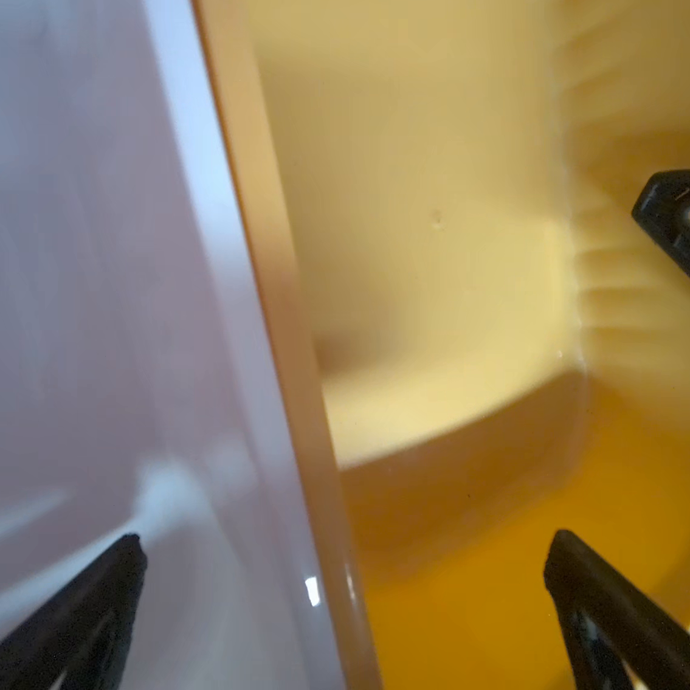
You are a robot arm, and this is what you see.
How far are the tips of the gripper jaws from the yellow container at (477,101)? Measure in centimeters. Just the number.
14.6
